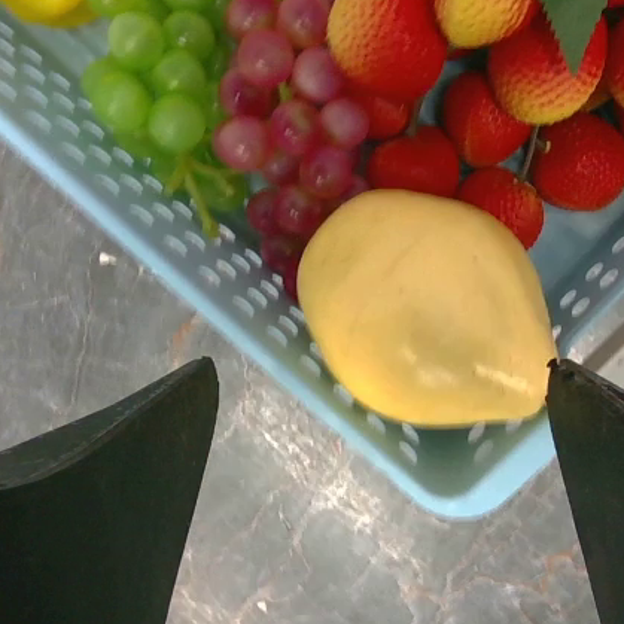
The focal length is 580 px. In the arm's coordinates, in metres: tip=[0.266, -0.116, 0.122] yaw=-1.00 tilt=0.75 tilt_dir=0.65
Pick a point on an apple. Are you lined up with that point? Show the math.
Apple: at (425, 307)
Where the gripper would land if lowered straight down: (385, 348)
Error right in the picture ~ 0.012 m
Error up in the picture ~ 0.013 m
Picture right, in the arm's axes = (cos(yaw), sin(yaw)) = (cos(-1.00), sin(-1.00)) = (0.540, -0.841)
Picture up, in the arm's axes = (-sin(yaw), cos(yaw)) = (0.841, 0.540)
Move = error right * picture right + error up * picture up = 0.012 * (0.540, -0.841) + 0.013 * (0.841, 0.540) = (0.017, -0.003) m
Goal = tip + move = (0.266, -0.116) + (0.017, -0.003) = (0.283, -0.119) m
Length of the move = sqrt(0.017**2 + (-0.003)**2) = 0.017 m
Lined up (within 0.02 m)? 0.017 < 0.02, so yes
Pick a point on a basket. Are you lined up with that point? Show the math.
Basket: at (45, 91)
Where the gripper would land if lowered straight down: (385, 348)
Error right in the picture ~ -0.125 m
Error up in the picture ~ 0.083 m
Picture right, in the arm's axes = (cos(yaw), sin(yaw)) = (cos(-1.00), sin(-1.00)) = (0.540, -0.841)
Picture up, in the arm's axes = (-sin(yaw), cos(yaw)) = (0.841, 0.540)
Move = error right * picture right + error up * picture up = -0.125 * (0.540, -0.841) + 0.083 * (0.841, 0.540) = (0.002, 0.150) m
Goal = tip + move = (0.266, -0.116) + (0.002, 0.150) = (0.268, 0.034) m
Length of the move = sqrt(0.002**2 + 0.150**2) = 0.150 m
Lined up (within 0.02 m)? 0.150 >= 0.02, so no
